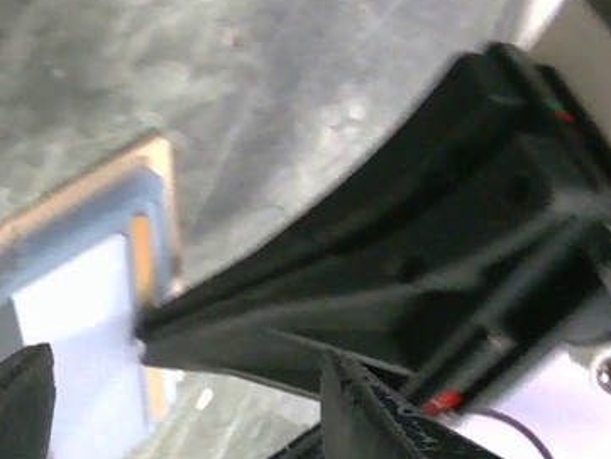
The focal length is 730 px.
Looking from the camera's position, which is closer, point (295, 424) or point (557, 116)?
point (557, 116)

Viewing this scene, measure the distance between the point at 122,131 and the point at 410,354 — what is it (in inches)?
4.17

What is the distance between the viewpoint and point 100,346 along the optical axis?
0.668 ft

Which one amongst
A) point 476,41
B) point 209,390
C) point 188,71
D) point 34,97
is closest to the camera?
point 34,97

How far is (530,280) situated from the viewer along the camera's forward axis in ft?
0.635

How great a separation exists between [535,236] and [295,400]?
279 mm

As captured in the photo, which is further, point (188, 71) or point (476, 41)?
point (476, 41)

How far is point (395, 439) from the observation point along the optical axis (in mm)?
95

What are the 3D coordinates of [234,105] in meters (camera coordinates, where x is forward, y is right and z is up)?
(0.256, -0.025, 0.043)

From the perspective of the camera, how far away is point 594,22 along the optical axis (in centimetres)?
19.2

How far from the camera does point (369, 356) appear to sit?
21.6cm

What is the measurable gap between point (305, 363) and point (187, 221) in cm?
6.7

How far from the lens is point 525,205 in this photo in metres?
0.176

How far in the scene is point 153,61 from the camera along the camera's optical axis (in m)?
0.209

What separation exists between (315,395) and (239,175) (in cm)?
9.1

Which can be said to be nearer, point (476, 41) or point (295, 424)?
point (295, 424)

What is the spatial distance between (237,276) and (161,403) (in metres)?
0.069

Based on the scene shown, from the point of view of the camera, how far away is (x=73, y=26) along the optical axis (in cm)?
17.6

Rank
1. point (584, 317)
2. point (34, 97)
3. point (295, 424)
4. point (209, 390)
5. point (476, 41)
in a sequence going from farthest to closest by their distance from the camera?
point (476, 41) → point (295, 424) → point (209, 390) → point (584, 317) → point (34, 97)

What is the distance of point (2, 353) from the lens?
17.2cm

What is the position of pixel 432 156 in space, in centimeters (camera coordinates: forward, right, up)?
(19.5, 3.2, 1.8)

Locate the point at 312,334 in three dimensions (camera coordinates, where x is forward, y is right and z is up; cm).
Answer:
(21.2, 0.1, -3.1)

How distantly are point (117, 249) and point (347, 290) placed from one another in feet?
0.206
